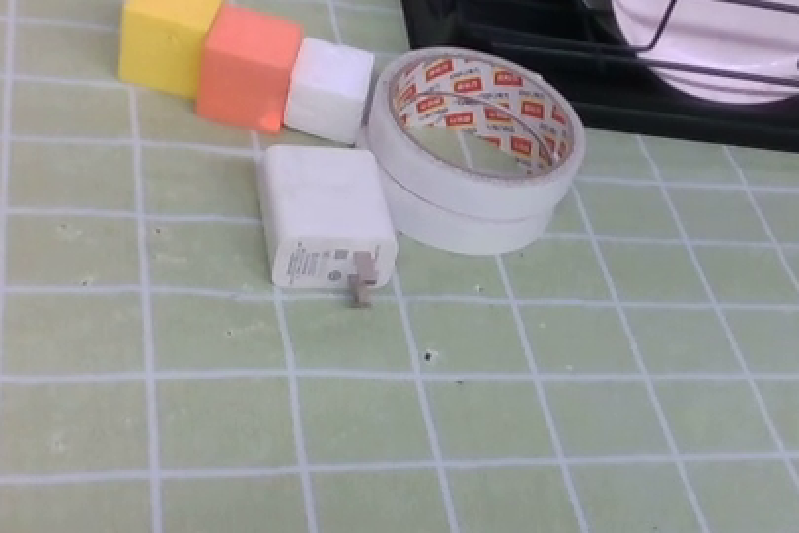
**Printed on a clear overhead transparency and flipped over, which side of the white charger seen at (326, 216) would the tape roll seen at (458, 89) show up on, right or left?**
left

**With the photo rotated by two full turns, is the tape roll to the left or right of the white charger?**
right

